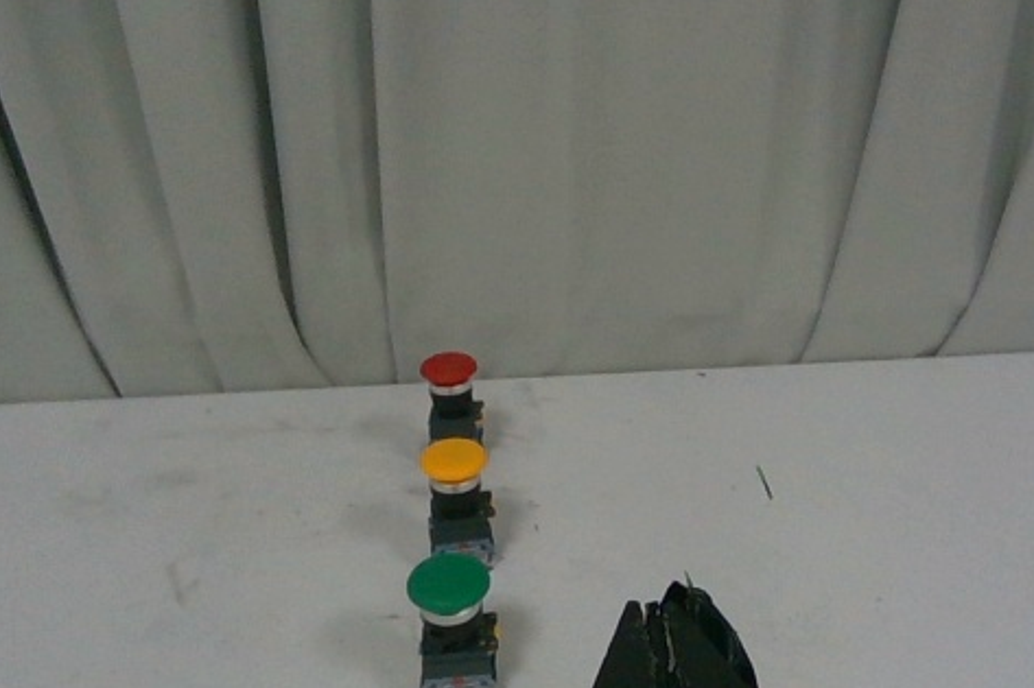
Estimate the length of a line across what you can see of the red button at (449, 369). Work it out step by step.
Real size: about 3.7 cm
Endpoints: (420, 369), (475, 369)
Size in the image = 475 - 420 = 55 px
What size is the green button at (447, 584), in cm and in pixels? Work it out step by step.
Real size: about 3.8 cm
Endpoints: (407, 584), (488, 584)
Size in the image = 488 - 407 = 81 px
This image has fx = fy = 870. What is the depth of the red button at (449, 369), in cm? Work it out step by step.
Distance from the camera = focal length * real size / size in the image = 870 * 3.7 / 55 = 58.5 cm
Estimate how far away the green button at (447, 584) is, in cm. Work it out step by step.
Distance from the camera = focal length * real size / size in the image = 870 * 3.8 / 81 = 40.8 cm
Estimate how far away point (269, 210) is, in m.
0.625
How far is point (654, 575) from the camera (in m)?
0.515
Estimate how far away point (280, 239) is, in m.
0.639
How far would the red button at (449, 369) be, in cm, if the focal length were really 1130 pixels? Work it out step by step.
Distance from the camera = focal length * real size / size in the image = 1130 * 3.7 / 55 = 76.0 cm
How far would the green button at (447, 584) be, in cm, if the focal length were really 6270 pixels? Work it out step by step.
Distance from the camera = focal length * real size / size in the image = 6270 * 3.8 / 81 = 294.1 cm
